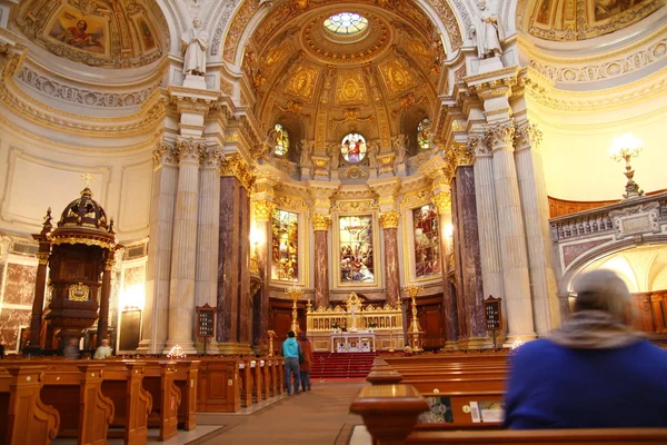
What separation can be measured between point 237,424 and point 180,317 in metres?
8.14

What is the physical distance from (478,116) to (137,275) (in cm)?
1200

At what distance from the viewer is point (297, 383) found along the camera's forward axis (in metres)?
12.7

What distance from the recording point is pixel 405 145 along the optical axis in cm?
2664

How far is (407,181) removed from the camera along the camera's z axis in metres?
25.6

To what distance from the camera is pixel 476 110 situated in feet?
54.0

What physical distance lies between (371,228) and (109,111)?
520 inches

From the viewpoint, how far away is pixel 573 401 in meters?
1.77

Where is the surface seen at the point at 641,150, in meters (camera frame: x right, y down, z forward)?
(9.51, -2.21, 16.12)

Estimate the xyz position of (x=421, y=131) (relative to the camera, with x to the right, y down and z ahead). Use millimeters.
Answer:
(4477, -4589, 26484)

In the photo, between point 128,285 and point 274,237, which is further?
point 274,237

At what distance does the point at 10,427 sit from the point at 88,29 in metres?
17.7

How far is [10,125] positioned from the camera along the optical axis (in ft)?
53.2

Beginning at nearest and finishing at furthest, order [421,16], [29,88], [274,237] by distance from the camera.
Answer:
[29,88], [421,16], [274,237]

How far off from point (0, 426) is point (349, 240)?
21.9 metres

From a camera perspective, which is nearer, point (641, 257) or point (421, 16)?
point (641, 257)

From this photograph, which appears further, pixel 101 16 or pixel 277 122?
pixel 277 122

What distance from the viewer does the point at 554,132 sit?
16734mm

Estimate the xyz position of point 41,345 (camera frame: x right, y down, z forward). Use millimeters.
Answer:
(-7958, 3350, 14258)

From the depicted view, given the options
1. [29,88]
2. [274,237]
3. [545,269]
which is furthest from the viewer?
[274,237]

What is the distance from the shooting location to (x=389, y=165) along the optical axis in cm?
2658

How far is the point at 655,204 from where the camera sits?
1291 cm

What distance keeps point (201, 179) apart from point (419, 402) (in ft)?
52.4
